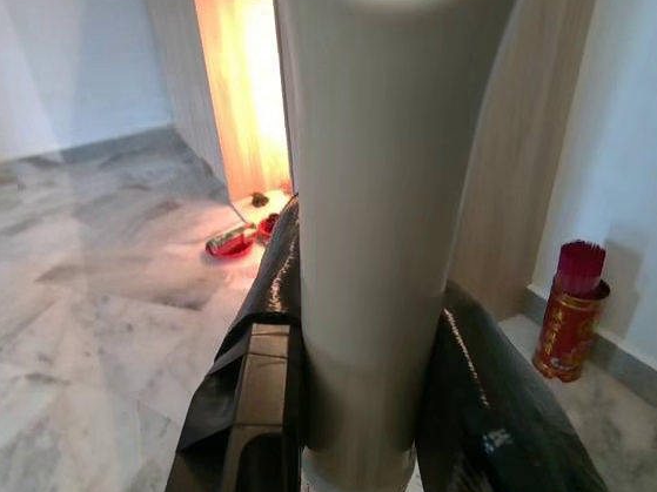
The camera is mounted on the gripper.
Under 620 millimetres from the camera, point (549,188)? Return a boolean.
false

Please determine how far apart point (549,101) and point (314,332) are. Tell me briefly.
Point (549,101) and point (314,332) are 969 millimetres apart.

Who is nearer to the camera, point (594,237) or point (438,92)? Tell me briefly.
Weighing point (594,237) against point (438,92) for camera distance, the nearer is point (438,92).

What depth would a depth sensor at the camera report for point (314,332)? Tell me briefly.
From the lens, point (314,332) is about 66 millimetres away.

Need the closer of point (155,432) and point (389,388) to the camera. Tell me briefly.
Of point (155,432) and point (389,388), nearest the camera position is point (389,388).

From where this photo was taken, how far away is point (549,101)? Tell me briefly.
The z-distance from the camera to point (549,101) is 898 millimetres.

